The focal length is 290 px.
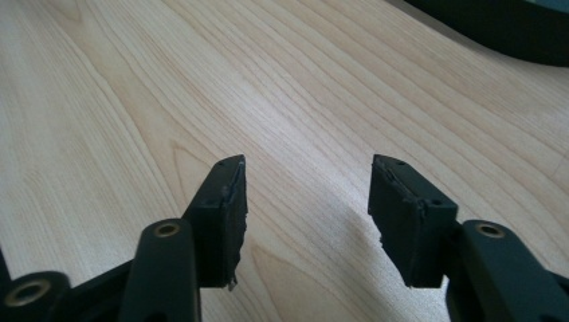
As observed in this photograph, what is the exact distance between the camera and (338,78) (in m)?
0.164

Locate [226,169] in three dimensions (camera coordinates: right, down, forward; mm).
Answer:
(-18, 2, 91)

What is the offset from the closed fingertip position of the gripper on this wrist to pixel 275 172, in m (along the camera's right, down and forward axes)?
(-0.013, -0.003, 0.034)

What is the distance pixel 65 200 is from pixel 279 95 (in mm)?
128

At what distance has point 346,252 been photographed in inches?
4.99

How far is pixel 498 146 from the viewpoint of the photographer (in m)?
0.138

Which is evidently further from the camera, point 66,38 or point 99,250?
point 66,38

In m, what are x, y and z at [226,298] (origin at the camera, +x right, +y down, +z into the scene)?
(-0.025, 0.059, 0.125)

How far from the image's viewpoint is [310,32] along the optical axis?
18.1 cm

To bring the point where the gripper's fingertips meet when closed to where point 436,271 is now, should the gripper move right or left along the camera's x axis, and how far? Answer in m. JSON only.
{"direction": "right", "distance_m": 0.030}

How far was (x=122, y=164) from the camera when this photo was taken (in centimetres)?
15.9

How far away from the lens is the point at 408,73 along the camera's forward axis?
160 mm

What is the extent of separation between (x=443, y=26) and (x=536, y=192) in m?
0.104

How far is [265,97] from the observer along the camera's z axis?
0.541 feet

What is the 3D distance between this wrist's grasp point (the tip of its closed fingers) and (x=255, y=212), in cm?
3.8

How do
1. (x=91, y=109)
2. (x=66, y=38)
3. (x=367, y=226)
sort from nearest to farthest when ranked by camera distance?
1. (x=367, y=226)
2. (x=91, y=109)
3. (x=66, y=38)

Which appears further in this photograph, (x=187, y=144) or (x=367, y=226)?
(x=187, y=144)

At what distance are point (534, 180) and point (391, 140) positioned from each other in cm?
6.4

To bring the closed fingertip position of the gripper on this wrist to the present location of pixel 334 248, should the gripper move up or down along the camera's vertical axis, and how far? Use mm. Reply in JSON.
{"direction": "down", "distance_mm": 30}

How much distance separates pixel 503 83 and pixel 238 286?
6.57 inches

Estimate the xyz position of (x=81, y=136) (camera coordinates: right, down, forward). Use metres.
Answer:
(-0.119, -0.015, 0.170)

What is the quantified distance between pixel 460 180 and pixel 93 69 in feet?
0.743

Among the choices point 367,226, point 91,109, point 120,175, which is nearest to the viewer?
point 367,226

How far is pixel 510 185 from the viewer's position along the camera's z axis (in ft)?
0.427

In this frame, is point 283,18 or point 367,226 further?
point 283,18

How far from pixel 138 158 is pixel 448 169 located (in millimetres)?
158

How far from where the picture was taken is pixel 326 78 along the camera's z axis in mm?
165
